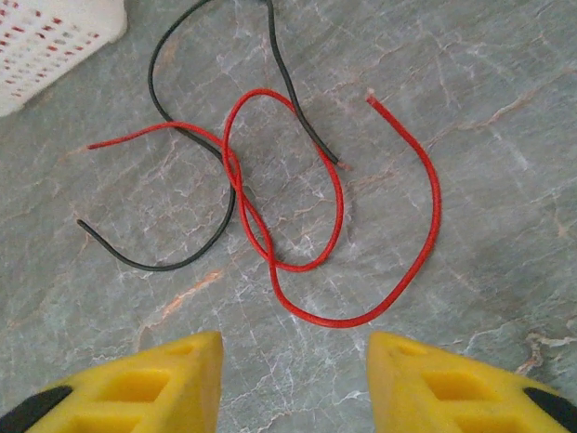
Depth-wise, how much farther is the spot at column 63, row 333 than the spot at column 288, row 129? Roughly 0.078 metres.
Depth-wise, how much farther is the spot at column 66, row 23 than the spot at column 485, row 59? Roughly 0.102 metres.
Depth-wise, how much farther is the spot at column 224, row 124 than the spot at column 431, row 294? Roughly 0.072 metres.
What is the depth value of the spot at column 124, row 288? Close to 0.251 metres.
How far from the spot at column 485, row 59 is the spot at column 224, row 124? Around 0.145 metres.
